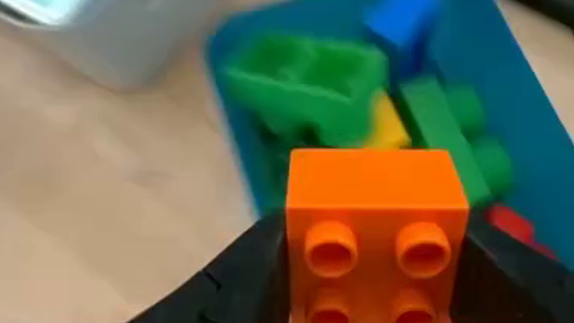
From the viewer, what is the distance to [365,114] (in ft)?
0.652

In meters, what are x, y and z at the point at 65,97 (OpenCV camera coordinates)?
(-0.126, -0.037, 0.287)

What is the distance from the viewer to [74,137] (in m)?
0.279

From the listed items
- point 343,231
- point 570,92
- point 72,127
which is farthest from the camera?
point 72,127

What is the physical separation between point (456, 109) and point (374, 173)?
158 millimetres

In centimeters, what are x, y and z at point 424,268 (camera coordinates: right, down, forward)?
(2.4, 1.9, 8.6)

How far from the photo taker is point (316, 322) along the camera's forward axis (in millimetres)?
96

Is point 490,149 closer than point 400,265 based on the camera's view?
No

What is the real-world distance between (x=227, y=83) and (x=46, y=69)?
14.0 centimetres

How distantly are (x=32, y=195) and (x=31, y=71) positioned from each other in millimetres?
76

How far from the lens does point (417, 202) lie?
84 millimetres

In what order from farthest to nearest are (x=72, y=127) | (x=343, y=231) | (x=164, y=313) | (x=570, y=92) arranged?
(x=72, y=127) > (x=570, y=92) > (x=343, y=231) > (x=164, y=313)

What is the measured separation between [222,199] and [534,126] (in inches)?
6.07

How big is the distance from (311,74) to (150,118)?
0.367 ft

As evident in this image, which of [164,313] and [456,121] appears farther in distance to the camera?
[456,121]

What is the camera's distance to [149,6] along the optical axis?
238 mm

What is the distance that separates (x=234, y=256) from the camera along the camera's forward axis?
8.0 centimetres

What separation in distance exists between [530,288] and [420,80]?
0.200 metres

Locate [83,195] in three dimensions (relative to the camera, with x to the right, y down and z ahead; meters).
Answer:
(-0.108, 0.018, 0.269)

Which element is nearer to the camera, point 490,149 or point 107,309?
point 490,149

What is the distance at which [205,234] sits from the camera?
0.843 ft

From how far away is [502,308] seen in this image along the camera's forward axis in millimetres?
71

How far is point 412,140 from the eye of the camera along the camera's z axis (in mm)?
230
